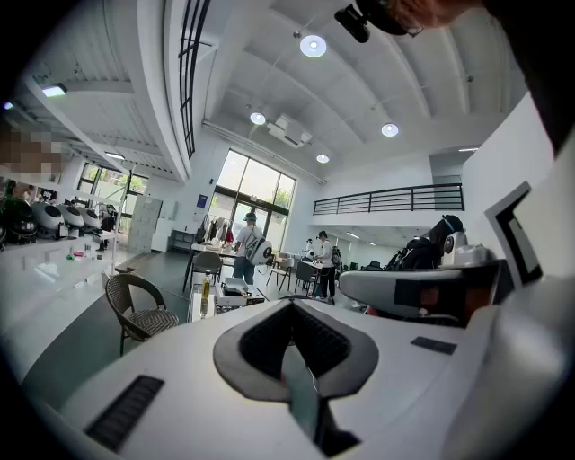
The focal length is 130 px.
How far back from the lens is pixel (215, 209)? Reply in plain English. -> About 4.80 m.
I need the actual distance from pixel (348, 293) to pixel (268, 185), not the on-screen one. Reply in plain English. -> I get 6.36 m.
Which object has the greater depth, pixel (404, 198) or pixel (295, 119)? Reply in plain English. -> Pixel (295, 119) is the more distant one.
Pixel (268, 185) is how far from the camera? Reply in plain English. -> Depth: 6.01 m.
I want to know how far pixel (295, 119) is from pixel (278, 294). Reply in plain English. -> That's roughly 5.86 m.
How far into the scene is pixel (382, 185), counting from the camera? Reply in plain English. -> Around 4.24 m.
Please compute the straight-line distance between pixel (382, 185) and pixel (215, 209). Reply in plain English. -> About 6.29 m apart.
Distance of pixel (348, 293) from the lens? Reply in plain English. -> Approximately 0.12 m.
